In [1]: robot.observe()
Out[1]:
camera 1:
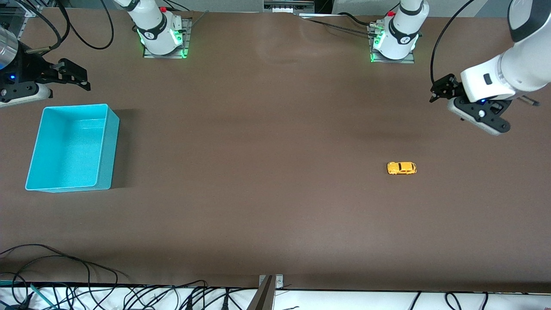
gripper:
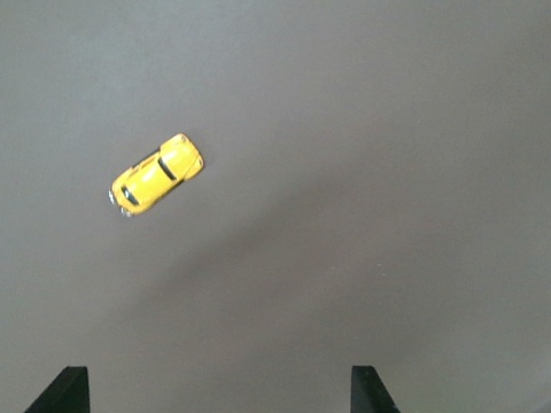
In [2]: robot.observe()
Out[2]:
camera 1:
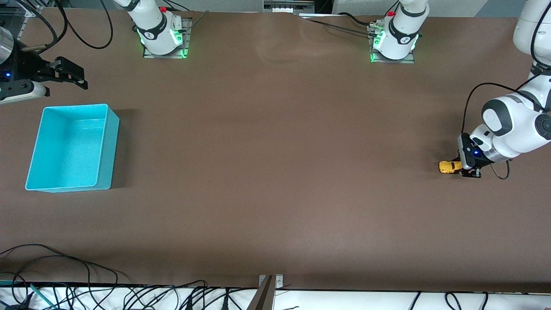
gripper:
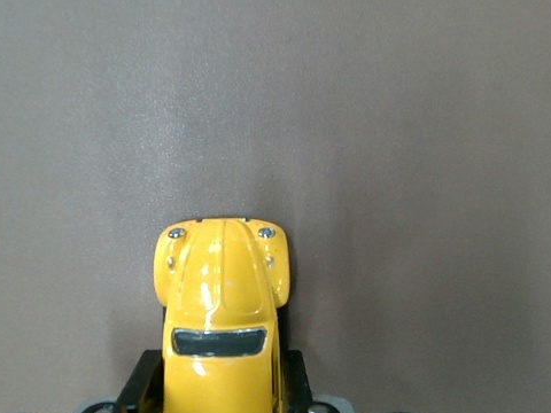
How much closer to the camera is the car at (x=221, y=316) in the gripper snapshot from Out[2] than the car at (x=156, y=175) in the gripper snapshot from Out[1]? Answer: 33.2 centimetres
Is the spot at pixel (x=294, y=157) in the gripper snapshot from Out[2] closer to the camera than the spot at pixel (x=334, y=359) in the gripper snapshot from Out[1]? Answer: yes
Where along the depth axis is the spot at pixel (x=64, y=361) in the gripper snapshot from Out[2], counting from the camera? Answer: 15.9 centimetres
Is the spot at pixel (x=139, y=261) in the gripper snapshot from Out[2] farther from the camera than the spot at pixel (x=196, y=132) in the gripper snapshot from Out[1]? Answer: no
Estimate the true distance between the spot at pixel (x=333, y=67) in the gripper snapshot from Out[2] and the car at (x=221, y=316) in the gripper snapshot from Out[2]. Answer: 9.5 centimetres
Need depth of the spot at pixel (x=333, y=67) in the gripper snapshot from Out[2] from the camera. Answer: 16.1 centimetres
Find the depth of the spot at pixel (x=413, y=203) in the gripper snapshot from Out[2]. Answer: 16.2 centimetres
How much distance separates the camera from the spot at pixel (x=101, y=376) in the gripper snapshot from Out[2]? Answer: 15.9 centimetres
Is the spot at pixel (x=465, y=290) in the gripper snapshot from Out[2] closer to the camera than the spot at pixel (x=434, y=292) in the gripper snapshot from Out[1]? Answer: yes
